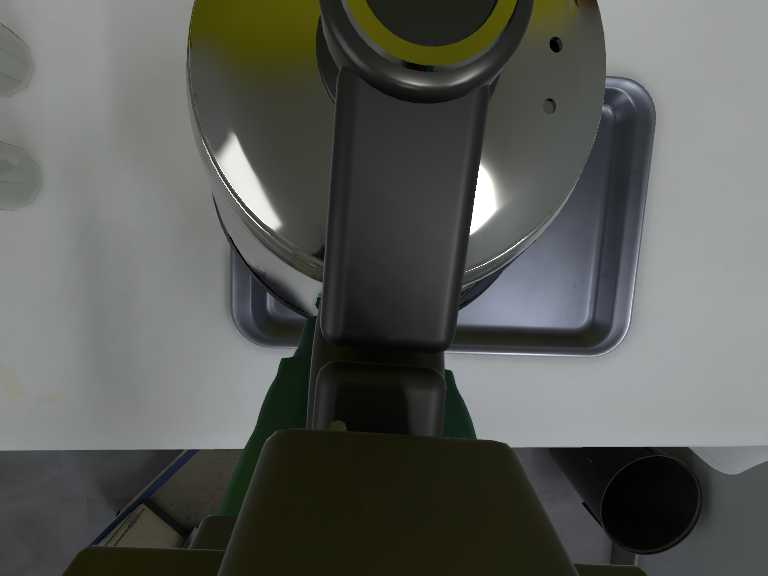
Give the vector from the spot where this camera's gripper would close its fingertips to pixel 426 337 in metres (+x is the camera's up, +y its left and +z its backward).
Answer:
(0.013, -0.015, 0.101)

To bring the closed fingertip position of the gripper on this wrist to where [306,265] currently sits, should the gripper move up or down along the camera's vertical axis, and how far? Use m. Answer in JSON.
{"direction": "up", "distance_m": 0.026}

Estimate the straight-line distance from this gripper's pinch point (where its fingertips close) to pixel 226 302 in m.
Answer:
0.216

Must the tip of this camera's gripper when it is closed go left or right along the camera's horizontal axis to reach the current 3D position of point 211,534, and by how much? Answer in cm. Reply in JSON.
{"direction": "left", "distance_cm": 2.0}

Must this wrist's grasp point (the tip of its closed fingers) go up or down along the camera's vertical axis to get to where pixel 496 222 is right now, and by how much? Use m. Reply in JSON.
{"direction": "up", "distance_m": 0.035}

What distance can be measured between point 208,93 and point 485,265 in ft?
0.221

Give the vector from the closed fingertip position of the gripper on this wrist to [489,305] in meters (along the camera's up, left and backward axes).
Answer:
(0.005, -0.103, -0.187)

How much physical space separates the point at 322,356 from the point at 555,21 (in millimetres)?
81

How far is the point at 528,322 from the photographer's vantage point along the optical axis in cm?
35.8

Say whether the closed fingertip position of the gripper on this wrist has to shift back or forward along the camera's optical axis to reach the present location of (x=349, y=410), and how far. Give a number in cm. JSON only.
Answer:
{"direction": "back", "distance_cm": 9.9}

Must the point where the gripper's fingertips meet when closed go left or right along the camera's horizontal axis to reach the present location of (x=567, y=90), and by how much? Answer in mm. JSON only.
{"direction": "right", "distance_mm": 45}

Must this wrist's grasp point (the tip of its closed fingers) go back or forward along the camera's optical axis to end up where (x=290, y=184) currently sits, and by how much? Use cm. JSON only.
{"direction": "back", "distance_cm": 8.9}

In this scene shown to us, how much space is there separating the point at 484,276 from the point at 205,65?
7.5 centimetres

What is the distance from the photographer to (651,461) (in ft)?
3.477

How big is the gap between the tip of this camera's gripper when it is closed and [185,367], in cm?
24.8

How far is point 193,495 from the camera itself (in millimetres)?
986

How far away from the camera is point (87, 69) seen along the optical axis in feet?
1.023

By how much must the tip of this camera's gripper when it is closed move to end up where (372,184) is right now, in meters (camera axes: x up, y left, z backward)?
(0.037, -0.006, 0.107)

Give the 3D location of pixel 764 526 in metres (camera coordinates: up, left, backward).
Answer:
(-0.486, -0.775, -0.801)

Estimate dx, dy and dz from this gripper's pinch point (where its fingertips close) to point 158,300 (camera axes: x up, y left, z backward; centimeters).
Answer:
(1.0, 18.5, -16.9)
